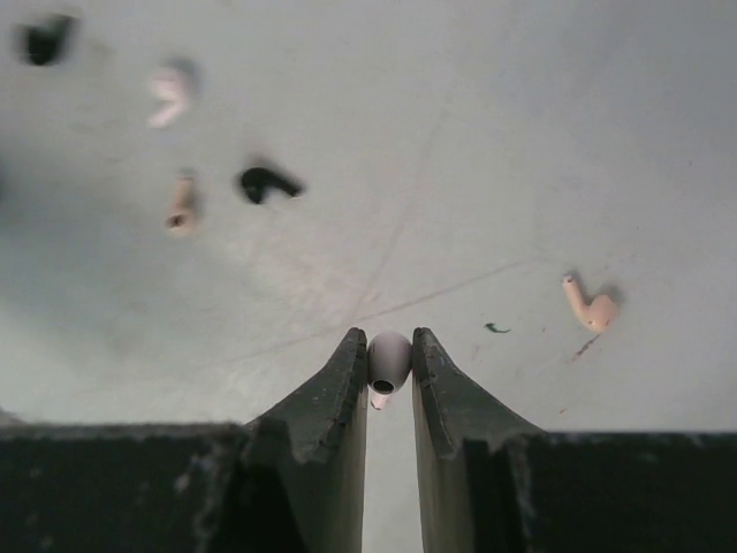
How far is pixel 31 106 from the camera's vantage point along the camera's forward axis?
0.861 ft

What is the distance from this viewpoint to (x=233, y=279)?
279 millimetres

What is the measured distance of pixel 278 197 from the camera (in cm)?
25.4

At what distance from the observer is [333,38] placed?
22.0 centimetres

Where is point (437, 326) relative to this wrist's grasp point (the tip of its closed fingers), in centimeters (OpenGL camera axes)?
(3.0, -0.9, -11.5)

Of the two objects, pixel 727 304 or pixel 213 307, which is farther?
pixel 213 307

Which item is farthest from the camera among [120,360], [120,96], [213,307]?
[120,360]

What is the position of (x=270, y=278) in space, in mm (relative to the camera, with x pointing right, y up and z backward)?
(-53, -1, -273)

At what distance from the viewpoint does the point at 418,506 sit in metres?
0.318

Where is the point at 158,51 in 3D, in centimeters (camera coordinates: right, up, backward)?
(-9.9, 10.7, -23.8)

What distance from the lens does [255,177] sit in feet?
0.804

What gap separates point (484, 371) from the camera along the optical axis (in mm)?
269

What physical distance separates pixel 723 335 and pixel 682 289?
0.034m

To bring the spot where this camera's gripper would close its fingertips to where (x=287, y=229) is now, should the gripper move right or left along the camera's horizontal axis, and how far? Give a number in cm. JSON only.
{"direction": "left", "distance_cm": 4.8}

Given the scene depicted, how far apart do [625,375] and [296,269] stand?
18.3 centimetres

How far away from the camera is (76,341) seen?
1.049ft

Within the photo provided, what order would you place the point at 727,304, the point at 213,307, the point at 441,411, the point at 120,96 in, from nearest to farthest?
the point at 441,411, the point at 727,304, the point at 120,96, the point at 213,307

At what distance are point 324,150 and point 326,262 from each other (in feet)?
0.190

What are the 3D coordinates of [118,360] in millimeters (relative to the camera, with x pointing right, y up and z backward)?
(-158, -53, -319)

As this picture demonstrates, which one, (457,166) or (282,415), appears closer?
(282,415)

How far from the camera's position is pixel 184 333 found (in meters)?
0.300

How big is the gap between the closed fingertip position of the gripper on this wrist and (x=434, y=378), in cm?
5.0

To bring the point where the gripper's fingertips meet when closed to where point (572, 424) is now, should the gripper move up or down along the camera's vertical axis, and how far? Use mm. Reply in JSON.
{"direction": "down", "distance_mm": 65}

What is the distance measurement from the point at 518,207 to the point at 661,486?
213 millimetres

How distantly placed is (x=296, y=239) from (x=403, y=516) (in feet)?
0.647

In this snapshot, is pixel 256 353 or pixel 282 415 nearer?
pixel 282 415
